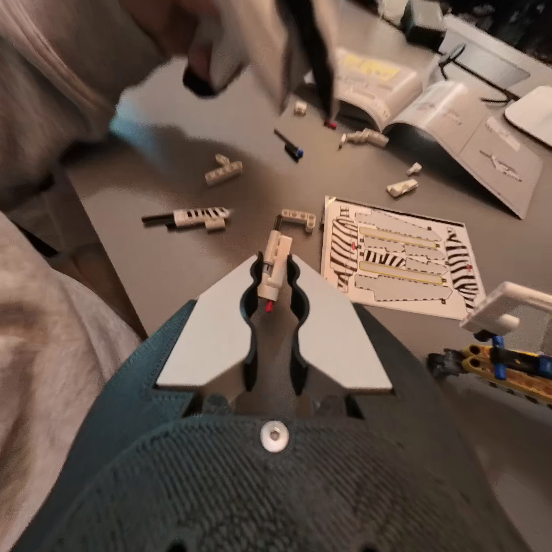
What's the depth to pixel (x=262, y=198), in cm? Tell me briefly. In camera coordinates, pixel (x=262, y=198) has a depth of 22 cm.
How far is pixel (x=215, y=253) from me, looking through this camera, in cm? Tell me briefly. Pixel (x=215, y=253) is at a depth of 19 cm.
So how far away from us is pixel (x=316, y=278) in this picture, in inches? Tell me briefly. From where the picture was taken, pixel (x=316, y=278) is about 4 in away.
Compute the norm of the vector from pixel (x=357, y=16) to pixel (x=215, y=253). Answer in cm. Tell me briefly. Between pixel (x=357, y=16) and pixel (x=215, y=253), the distance is 56 cm.
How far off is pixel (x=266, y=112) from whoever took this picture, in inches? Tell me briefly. Relative to the camera, pixel (x=266, y=112) sits at a depth of 11 in.
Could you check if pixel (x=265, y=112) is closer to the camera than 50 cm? Yes.
